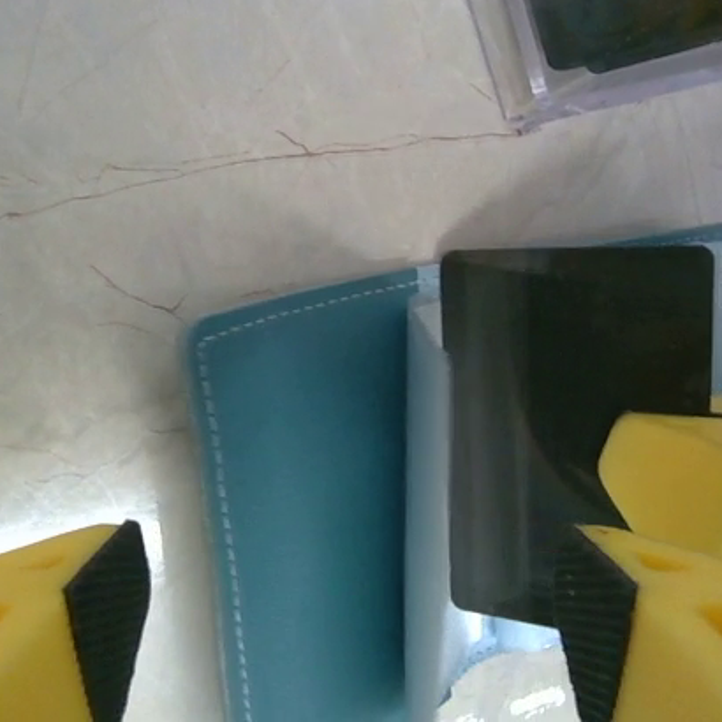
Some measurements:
(1) Which direction, left or right, aligns the end effector with the dark credit card at <576, 407>? Reply in plain English.
Solution: The dark credit card at <576, 407> lies to the gripper's right.
(2) Estimate the distance from the fingertips to the teal card holder at <305, 478>. Roughly is fine. Reply in plain English.
Solution: The distance separating the teal card holder at <305, 478> from the fingertips is 0.05 m.
(3) What is the forward (approach-axis) distance from the jaw tips to the dark credit card at <576, 407>? Roughly is fine. Reply in plain English.
Solution: In the pointing direction, the distance still to close between the jaws and the dark credit card at <576, 407> is 0.05 m.
